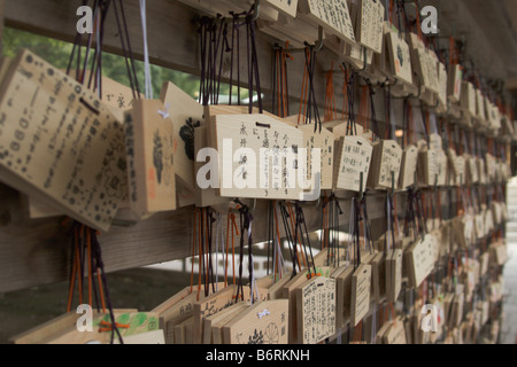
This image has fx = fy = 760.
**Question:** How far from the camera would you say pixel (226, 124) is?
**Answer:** 72.2 centimetres.

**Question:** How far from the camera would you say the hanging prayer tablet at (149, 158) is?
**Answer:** 62.9 centimetres.

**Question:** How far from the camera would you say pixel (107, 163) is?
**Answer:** 66.2 centimetres.

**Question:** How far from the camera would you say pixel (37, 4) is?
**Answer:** 68.8 centimetres.

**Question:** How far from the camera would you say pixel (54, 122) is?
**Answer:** 62.2 centimetres.

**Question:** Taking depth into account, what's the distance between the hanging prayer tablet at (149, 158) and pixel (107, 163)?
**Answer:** Just about 5.3 centimetres.

